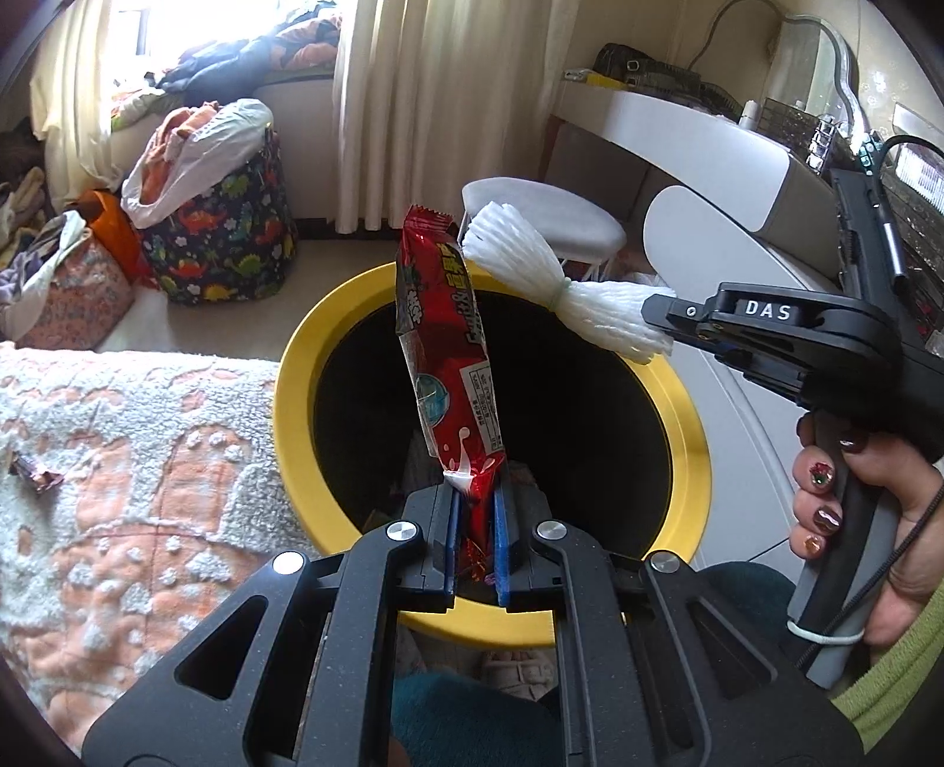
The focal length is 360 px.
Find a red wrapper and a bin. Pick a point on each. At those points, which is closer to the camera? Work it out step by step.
Red wrapper: pixel (448, 353), depth ≈ 10.5 cm
Bin: pixel (688, 425), depth ≈ 21.5 cm
Comparison: 10.5 < 21.5
Closer to the camera: red wrapper
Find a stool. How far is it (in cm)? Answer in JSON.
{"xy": [549, 212], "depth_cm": 64.3}
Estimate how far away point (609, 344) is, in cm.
20.6
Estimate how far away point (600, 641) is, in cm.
4.7
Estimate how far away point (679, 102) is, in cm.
71.6
